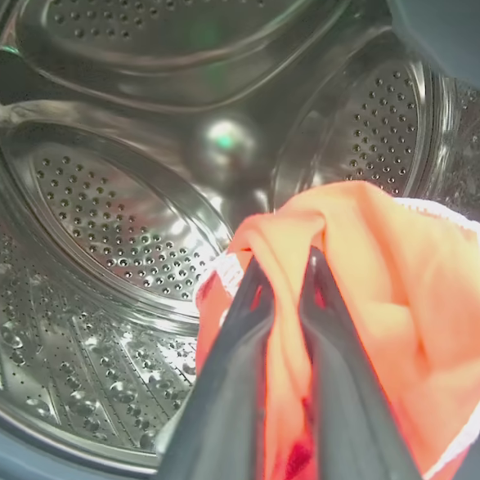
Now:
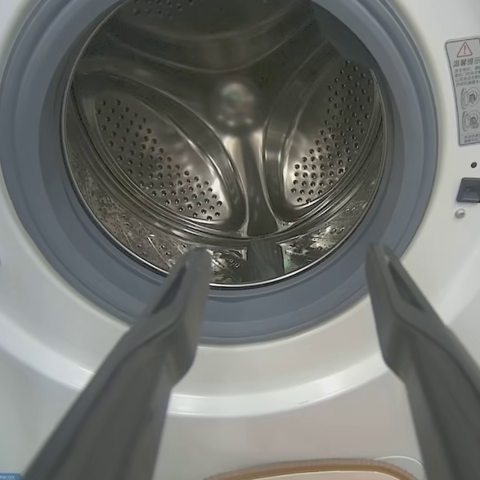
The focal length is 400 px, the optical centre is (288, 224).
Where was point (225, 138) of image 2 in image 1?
[215, 198]
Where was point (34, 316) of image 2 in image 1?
out of view
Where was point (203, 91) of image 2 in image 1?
[180, 138]
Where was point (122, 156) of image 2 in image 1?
[80, 229]
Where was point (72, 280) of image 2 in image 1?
out of view
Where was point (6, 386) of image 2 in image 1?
out of view
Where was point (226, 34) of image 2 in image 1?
[207, 55]
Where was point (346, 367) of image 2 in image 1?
out of view
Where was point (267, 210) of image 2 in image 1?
hidden
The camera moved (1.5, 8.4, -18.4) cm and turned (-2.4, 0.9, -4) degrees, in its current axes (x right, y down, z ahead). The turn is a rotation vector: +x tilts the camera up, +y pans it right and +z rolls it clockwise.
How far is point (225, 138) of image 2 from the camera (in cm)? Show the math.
In image 1: (215, 198)
Lens distortion: small
Corrected for the turn = (215, 198) rotated by (2.4, -0.9, 4) degrees = (211, 176)
Shift in y = 176 - 138 = 38 px
Pixels from centre = 176 - 224 = -48 px
Depth = (focal length * move down - pixels from centre * move ahead) / shift = (400 * 8.4 - (-48) * (-18.4)) / 38 = (3360 - 883.2) / 38 = 2476.8 / 38 = 65.2 cm
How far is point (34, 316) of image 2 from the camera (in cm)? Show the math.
In image 1: out of view, so can't triangulate
Estimated depth: about 35.7 cm
